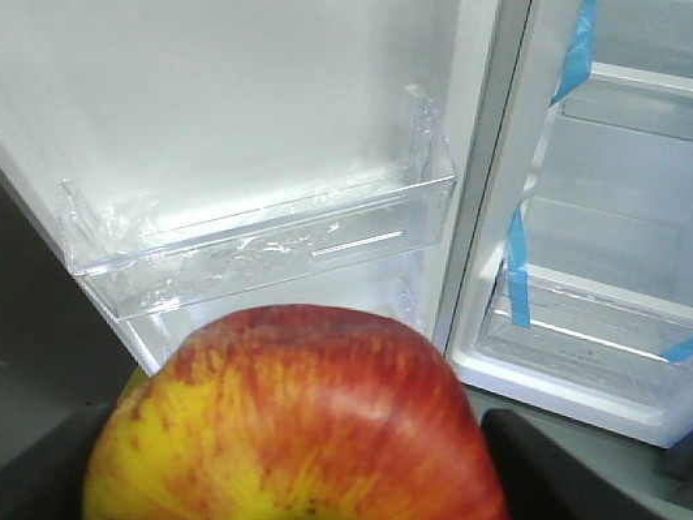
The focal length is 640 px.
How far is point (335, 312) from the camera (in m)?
0.120
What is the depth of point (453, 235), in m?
0.646
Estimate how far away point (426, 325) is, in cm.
76.1
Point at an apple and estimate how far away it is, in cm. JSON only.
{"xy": [297, 475], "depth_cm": 8.8}
